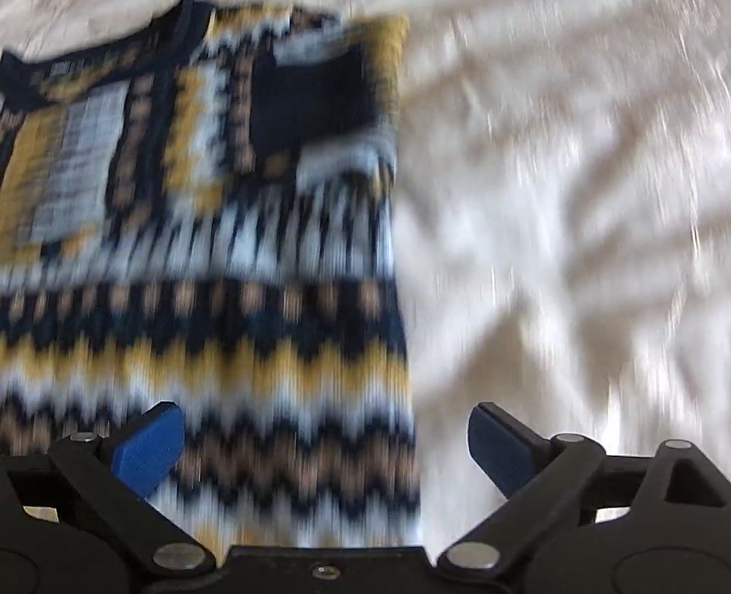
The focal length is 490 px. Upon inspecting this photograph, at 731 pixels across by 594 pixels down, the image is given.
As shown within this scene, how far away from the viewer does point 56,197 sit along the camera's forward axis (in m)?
0.225

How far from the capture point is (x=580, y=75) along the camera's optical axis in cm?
23.5

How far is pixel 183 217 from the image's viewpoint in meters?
0.216

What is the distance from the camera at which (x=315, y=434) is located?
0.175 meters

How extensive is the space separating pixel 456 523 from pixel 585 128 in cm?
19.0

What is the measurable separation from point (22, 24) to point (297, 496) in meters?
0.467

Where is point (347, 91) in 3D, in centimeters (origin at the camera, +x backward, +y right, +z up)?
(-22.8, -0.8, 9.9)

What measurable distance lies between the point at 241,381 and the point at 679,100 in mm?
259

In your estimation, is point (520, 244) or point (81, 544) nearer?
point (81, 544)

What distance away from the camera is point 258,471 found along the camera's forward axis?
6.79 inches

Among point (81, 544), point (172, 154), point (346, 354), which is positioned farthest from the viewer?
point (172, 154)

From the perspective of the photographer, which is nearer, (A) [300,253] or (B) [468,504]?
(B) [468,504]

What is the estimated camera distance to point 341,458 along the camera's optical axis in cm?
17.0

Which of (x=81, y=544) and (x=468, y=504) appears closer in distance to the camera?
(x=81, y=544)

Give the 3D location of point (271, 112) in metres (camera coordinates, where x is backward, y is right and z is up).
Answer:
(-0.232, -0.045, 0.091)

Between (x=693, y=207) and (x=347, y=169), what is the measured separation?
0.534ft

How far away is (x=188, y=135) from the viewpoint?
9.12 inches

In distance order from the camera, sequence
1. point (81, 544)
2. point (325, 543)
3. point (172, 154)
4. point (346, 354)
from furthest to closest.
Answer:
point (172, 154), point (346, 354), point (325, 543), point (81, 544)

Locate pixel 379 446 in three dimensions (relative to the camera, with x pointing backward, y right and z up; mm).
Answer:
(-171, 5, -53)

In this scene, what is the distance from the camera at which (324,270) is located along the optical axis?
0.198 m

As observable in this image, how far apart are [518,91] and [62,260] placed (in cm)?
24.8

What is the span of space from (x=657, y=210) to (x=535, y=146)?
0.215 ft

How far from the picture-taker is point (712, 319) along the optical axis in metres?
0.173
